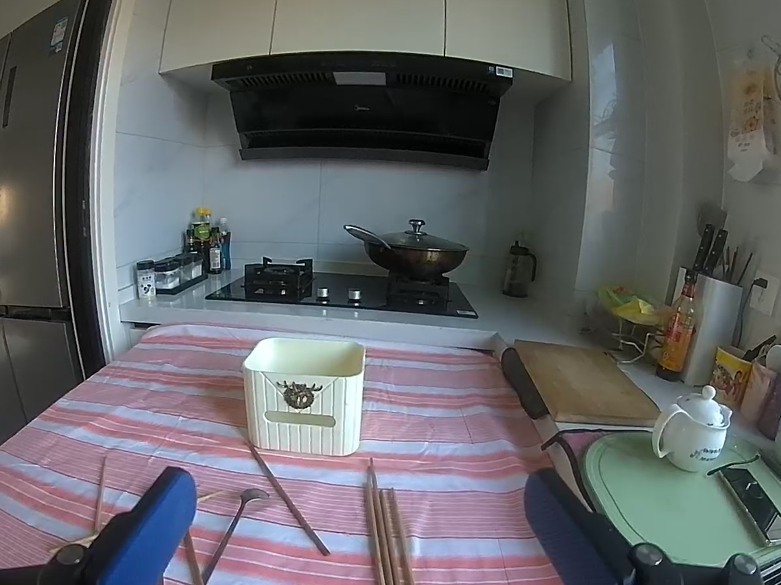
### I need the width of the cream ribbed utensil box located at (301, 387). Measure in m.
0.157 m.

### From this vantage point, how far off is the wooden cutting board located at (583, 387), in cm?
60.7 cm.

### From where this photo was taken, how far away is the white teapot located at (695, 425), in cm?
35.8 cm.

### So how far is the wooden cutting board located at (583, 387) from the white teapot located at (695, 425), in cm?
25.2 cm.

